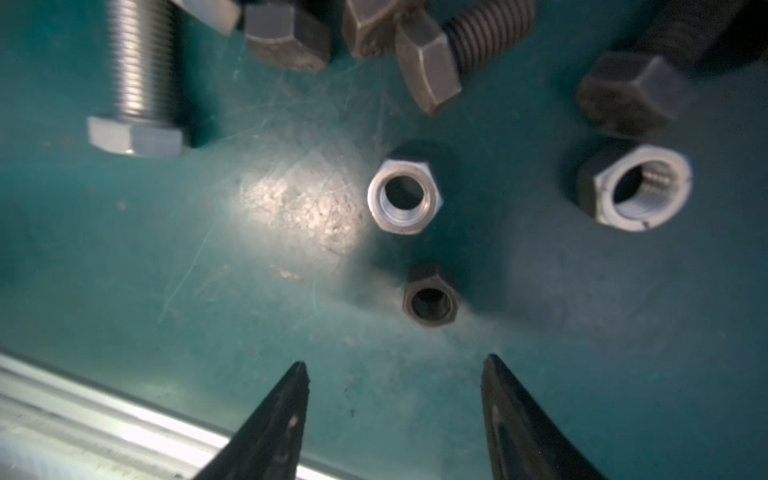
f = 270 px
**Does a move to the right take the gripper toward the black nut at (431,301)? Return JSON.**
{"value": true}

**Regarding the picture, is the silver nut at (405,195) down or up from the black nut at (431,301)? Return JSON.**
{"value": "up"}

